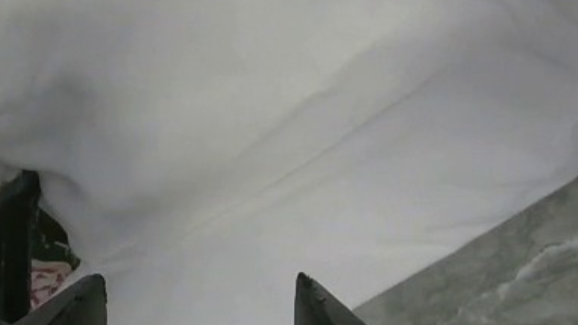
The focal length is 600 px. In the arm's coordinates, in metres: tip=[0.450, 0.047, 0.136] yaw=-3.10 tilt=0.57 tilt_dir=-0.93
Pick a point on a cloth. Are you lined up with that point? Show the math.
Cloth: pixel (264, 68)
Going straight down, the gripper lands at: (305, 152)
Offset right in the image ≈ -0.020 m
Offset up in the image ≈ 0.034 m
Image right, in the arm's axes = (cos(yaw), sin(yaw)) = (cos(-3.10), sin(-3.10)) = (-0.999, -0.042)
Image up, in the arm's axes = (-sin(yaw), cos(yaw)) = (0.042, -0.999)
Move = offset right × image right + offset up × image up = -0.020 × (-0.999, -0.042) + 0.034 × (0.042, -0.999) = (0.021, -0.033) m
Target = tip + move = (0.450, 0.047) + (0.021, -0.033) = (0.471, 0.014) m
Distance to move = √(0.021² + (-0.033)²) = 0.039 m
Lined up (within 0.02 m)? 0.039 ≥ 0.02, so no
